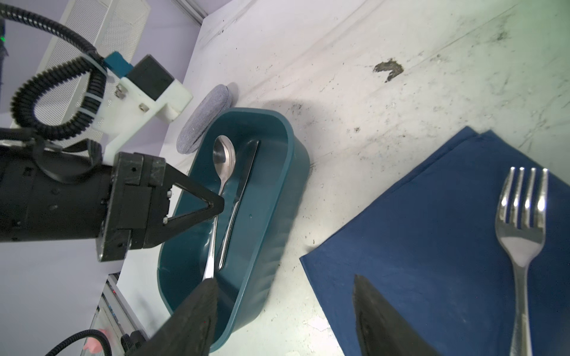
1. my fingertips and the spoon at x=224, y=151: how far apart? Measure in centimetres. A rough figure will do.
Around 16 centimetres to the spoon at x=224, y=151.
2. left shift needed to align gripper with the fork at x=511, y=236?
no
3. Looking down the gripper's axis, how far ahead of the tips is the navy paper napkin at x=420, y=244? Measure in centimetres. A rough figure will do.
6 centimetres.
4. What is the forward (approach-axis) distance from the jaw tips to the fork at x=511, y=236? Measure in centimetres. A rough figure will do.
Estimated 4 centimetres.
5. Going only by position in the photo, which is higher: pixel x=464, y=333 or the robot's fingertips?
The robot's fingertips are higher in the photo.
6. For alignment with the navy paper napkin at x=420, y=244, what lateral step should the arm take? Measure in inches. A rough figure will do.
For the navy paper napkin at x=420, y=244: 5 inches right.
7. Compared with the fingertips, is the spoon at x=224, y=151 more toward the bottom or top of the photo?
The spoon at x=224, y=151 is closer to the top edge than the fingertips.
